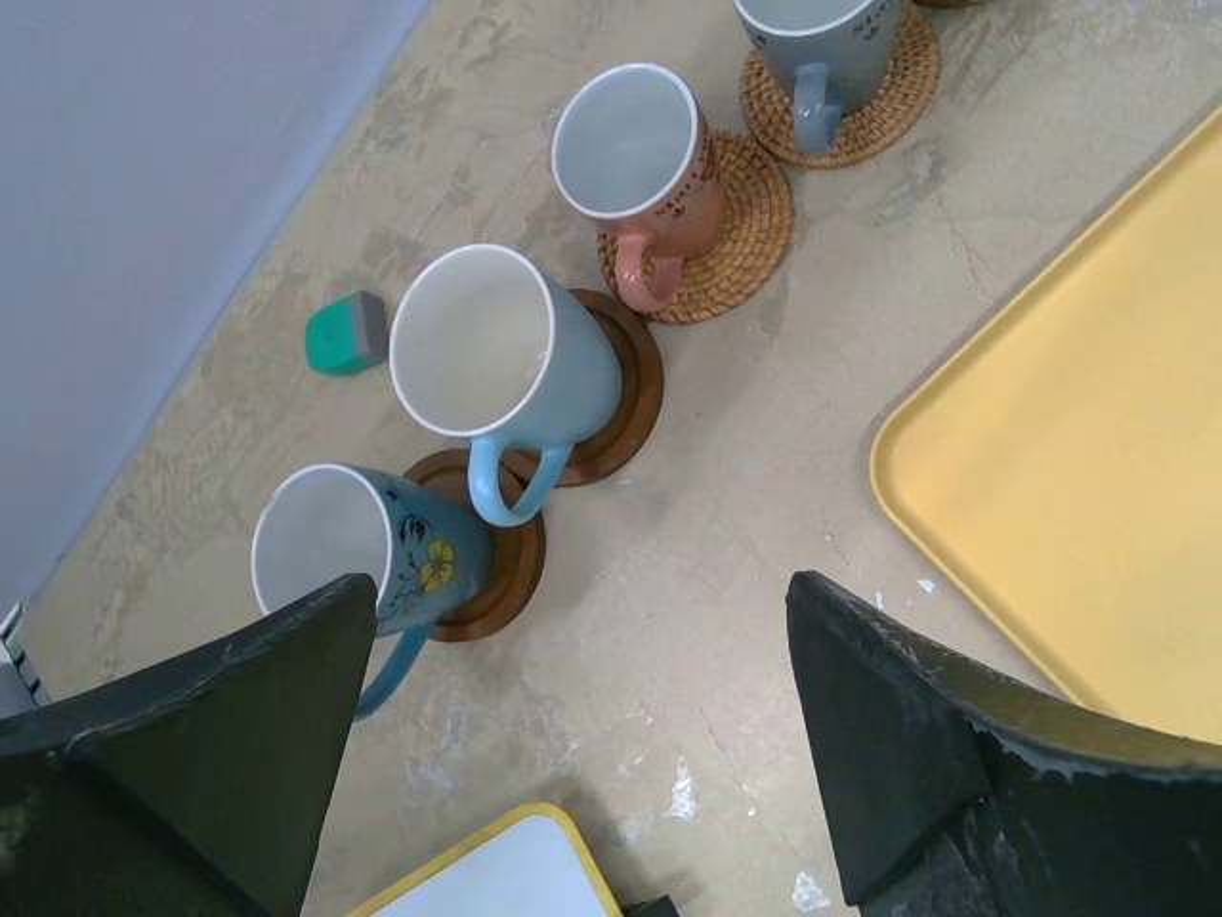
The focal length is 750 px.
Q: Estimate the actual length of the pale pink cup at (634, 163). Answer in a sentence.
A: Physically, the pale pink cup at (634, 163) is about 92 mm in length.
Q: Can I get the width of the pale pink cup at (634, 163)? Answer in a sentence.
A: The physical width of the pale pink cup at (634, 163) comes out to 61 mm.
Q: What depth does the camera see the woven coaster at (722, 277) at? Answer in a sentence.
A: The estimated depth of the woven coaster at (722, 277) from the camera is 384 mm.
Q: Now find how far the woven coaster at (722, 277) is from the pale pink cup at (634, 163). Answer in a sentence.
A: The real-world distance between the pale pink cup at (634, 163) and the woven coaster at (722, 277) is approximately 72 mm.
